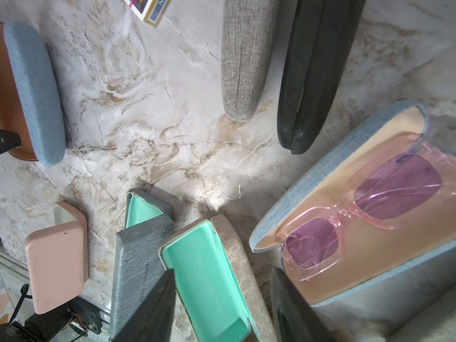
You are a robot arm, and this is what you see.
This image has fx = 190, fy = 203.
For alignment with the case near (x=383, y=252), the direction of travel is right.
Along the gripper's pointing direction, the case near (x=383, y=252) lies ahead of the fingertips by 3.7 centimetres.
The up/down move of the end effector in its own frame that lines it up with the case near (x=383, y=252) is 2.3 centimetres down.
